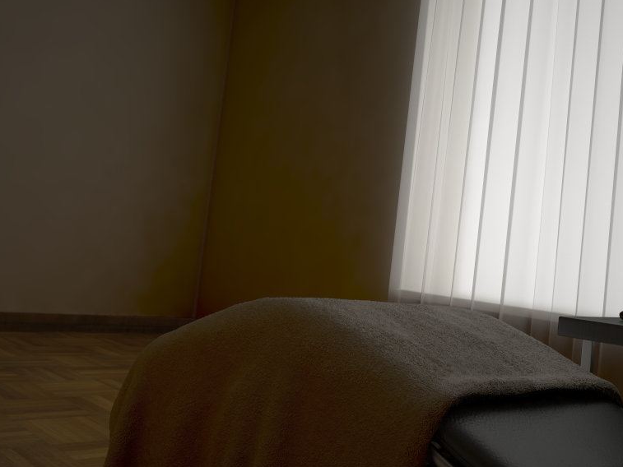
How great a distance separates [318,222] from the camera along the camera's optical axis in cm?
402

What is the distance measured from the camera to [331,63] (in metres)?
4.08

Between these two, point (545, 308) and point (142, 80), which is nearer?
point (545, 308)

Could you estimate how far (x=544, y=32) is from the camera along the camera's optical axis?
9.87 ft

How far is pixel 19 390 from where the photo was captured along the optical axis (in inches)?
102

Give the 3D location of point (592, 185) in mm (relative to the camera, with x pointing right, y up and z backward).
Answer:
(1072, 185, -2796)

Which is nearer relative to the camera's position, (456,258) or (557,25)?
(557,25)

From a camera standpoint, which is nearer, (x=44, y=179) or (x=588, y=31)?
(x=588, y=31)

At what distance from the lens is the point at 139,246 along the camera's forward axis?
14.7ft

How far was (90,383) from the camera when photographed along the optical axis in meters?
2.85

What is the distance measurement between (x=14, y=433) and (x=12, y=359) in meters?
1.16

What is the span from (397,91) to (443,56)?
1.17 feet

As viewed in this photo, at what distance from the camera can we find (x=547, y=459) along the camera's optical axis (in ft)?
3.47

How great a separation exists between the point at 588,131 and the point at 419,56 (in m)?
0.98

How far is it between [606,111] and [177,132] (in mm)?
2688

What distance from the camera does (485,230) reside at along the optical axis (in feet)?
10.3

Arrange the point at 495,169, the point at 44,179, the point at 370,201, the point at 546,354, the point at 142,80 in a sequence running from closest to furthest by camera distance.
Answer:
the point at 546,354
the point at 495,169
the point at 370,201
the point at 44,179
the point at 142,80

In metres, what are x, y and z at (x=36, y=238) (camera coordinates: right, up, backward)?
(-1.53, -0.03, -4.02)

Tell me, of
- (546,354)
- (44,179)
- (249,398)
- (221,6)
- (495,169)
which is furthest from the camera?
(221,6)

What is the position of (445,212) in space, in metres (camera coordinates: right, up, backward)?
(0.60, 0.10, -3.29)

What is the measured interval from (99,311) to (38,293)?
39cm

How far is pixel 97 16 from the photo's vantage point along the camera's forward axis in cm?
417

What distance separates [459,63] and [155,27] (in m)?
2.07
